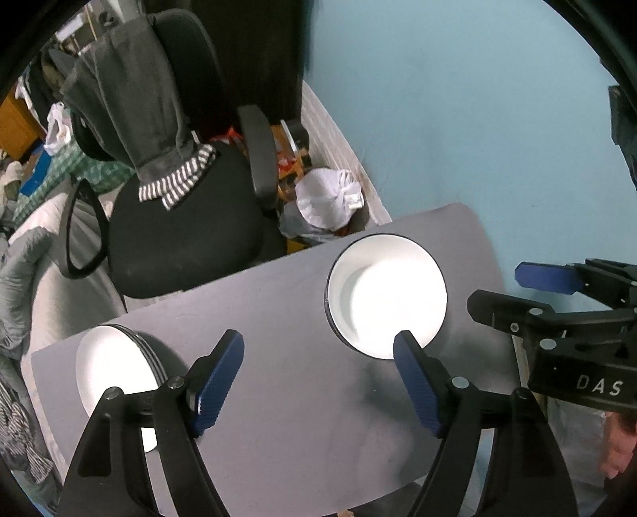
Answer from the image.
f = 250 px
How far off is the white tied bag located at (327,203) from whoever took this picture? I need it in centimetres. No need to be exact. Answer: 67 centimetres
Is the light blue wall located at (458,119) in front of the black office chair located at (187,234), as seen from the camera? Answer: yes
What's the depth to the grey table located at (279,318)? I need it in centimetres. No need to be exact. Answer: 28 centimetres
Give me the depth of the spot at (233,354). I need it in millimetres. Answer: 101 millimetres
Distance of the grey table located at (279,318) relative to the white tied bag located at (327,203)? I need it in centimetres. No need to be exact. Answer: 47 centimetres
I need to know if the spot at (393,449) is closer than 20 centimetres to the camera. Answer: no
